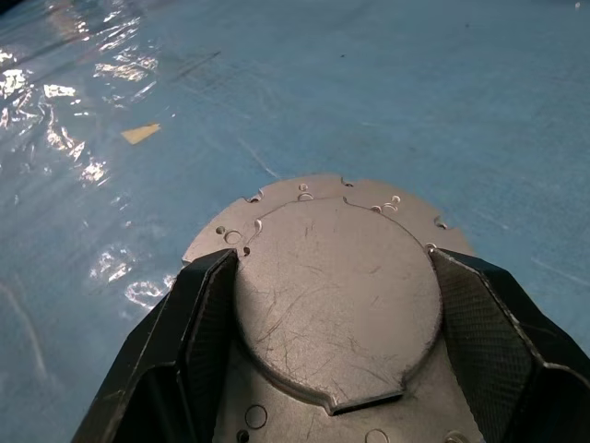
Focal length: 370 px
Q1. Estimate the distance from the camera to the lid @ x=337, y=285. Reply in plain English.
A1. I'd estimate 9.4 cm.

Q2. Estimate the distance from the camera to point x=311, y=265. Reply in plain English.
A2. I'd estimate 9.8 cm.

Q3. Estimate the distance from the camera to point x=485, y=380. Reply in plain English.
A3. I'd estimate 7.2 cm.

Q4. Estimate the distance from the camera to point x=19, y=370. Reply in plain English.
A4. I'd estimate 15.7 cm.

